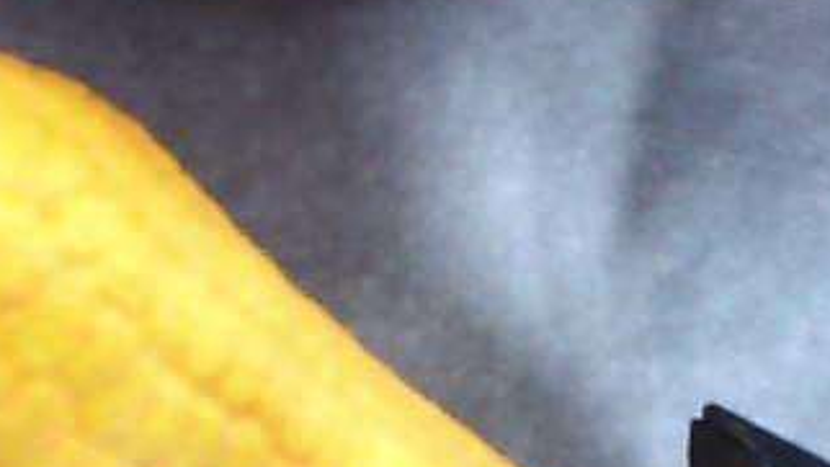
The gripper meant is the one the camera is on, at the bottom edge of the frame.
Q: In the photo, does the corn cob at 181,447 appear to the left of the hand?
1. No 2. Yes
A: 2.
